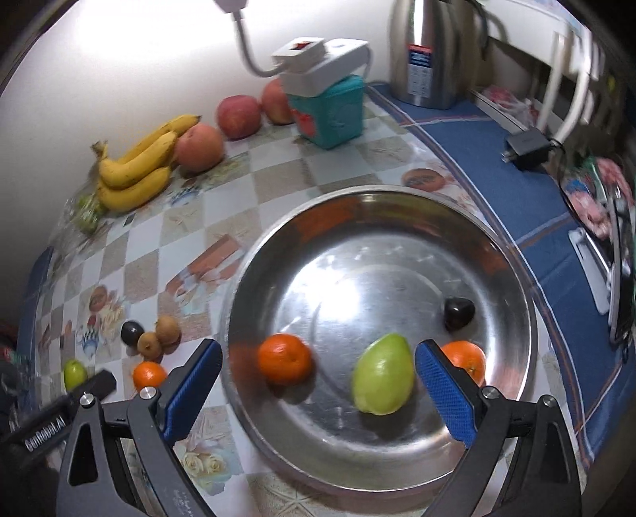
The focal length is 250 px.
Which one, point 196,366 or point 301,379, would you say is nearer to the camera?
point 196,366

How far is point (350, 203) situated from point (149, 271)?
234 mm

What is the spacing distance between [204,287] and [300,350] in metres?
0.12

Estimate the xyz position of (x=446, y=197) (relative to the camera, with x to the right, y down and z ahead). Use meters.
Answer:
(0.136, -0.079, 0.221)

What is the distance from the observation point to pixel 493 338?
0.495ft

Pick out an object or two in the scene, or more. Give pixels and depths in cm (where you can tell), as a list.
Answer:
- white power strip [322, 60]
- black charger [527, 149]
- green fruit [382, 375]: 13.0 cm
- steel kettle [431, 48]
- steel plate [513, 286]: 14.4 cm
- dark plum [459, 312]: 15.2 cm

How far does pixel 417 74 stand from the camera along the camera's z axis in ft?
0.88

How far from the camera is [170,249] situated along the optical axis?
245mm

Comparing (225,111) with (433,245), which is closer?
(433,245)

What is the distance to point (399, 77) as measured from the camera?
298 millimetres

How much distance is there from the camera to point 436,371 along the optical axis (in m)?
0.09

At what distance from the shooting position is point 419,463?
0.377ft

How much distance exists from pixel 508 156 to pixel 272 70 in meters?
0.32

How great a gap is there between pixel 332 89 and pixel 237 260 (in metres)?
0.21

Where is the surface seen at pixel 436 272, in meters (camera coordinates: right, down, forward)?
(0.101, -0.001, 0.189)

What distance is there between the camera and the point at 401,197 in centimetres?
19.2

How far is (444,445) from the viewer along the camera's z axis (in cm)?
12.2

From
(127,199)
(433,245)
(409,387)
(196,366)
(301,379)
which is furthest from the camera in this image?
(127,199)
